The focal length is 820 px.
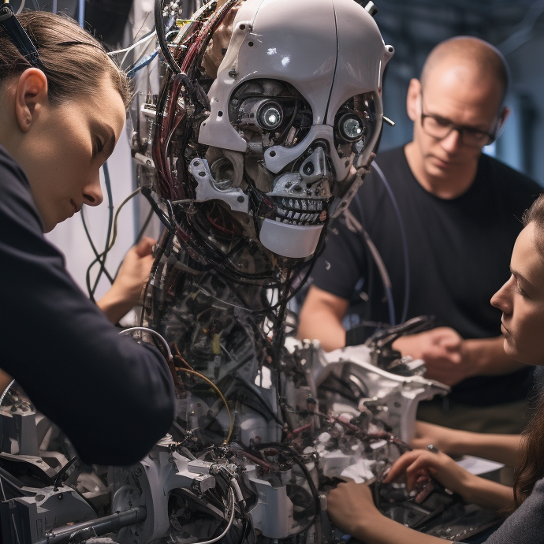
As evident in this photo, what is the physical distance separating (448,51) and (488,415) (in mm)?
1259

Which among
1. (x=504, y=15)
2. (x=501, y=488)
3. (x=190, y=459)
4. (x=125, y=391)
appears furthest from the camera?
(x=504, y=15)

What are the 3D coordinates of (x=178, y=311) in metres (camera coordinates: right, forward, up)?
(-0.23, 2.01, -0.10)

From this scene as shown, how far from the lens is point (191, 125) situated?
1.82m

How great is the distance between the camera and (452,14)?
650cm

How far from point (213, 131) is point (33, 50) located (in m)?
0.48

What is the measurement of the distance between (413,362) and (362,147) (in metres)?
0.69

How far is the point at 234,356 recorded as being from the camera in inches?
79.1

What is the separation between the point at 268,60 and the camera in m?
1.70

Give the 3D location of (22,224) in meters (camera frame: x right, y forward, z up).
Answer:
(-0.30, 1.01, 0.06)

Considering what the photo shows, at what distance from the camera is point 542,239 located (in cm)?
155

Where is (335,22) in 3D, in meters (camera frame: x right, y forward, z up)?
(0.13, 1.73, 0.52)

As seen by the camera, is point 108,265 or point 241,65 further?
point 108,265

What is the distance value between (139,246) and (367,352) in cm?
70

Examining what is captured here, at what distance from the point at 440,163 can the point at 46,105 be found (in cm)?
181

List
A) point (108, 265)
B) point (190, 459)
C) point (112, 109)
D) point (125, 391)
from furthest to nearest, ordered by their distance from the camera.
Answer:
point (108, 265) > point (190, 459) > point (112, 109) > point (125, 391)

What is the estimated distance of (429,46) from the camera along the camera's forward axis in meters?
6.25

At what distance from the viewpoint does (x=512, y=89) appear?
7140 mm

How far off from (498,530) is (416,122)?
69.6 inches

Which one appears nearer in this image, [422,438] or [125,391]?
[125,391]

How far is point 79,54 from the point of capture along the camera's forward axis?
1.39 meters

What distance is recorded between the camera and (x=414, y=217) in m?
2.93

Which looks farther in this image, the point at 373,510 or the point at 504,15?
the point at 504,15
